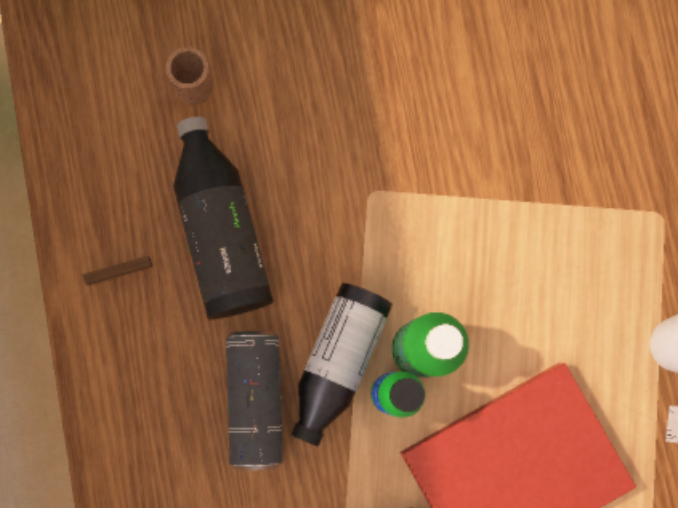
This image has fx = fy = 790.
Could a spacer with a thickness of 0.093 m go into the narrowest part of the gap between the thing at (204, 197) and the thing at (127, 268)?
No
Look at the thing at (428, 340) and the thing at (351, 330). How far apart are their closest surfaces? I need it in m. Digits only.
0.016
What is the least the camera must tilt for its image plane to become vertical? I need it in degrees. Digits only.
80
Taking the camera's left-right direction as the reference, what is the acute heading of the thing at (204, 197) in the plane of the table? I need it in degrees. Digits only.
75
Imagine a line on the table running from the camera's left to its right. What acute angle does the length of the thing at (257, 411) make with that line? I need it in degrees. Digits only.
88
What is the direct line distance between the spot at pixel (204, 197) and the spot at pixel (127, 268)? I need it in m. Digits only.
0.116
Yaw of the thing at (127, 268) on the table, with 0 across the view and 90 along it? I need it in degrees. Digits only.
17
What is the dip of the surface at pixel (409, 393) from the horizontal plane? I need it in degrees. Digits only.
0
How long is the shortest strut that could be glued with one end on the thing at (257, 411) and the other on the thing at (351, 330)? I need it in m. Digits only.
0.009
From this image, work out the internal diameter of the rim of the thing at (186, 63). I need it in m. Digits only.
0.033
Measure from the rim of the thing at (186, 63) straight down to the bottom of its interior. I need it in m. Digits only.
0.048
